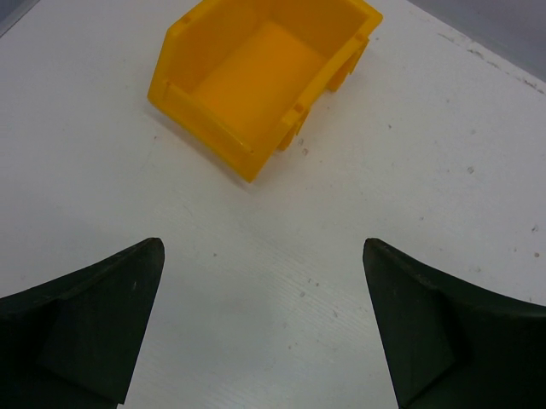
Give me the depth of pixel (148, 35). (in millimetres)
Pixel (148, 35) sits about 337 millimetres away.
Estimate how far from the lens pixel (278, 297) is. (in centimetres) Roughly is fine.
29 centimetres, roughly.
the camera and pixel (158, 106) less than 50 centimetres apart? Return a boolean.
true
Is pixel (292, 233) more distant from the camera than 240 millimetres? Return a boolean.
true
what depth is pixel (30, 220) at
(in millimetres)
279 millimetres from the camera.
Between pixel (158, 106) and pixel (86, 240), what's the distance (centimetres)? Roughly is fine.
approx 13 centimetres
